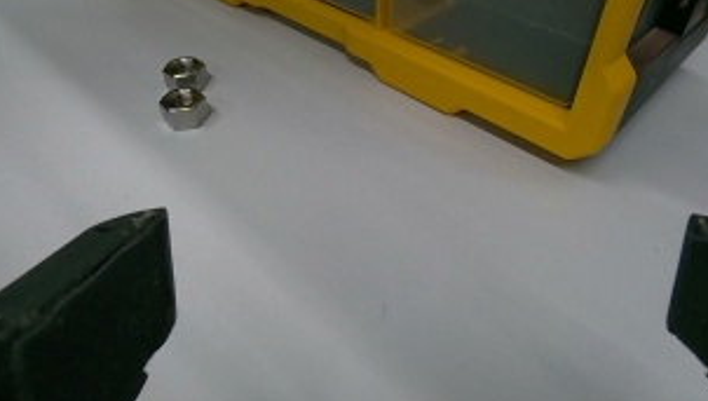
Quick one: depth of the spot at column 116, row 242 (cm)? 7.1 cm
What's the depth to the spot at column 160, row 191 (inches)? 9.1 in
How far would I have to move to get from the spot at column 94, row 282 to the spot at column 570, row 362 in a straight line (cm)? 15.4 cm
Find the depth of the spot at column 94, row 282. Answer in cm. 6.5 cm
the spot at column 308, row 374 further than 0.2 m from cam Nope
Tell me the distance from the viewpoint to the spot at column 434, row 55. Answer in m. 0.263 m
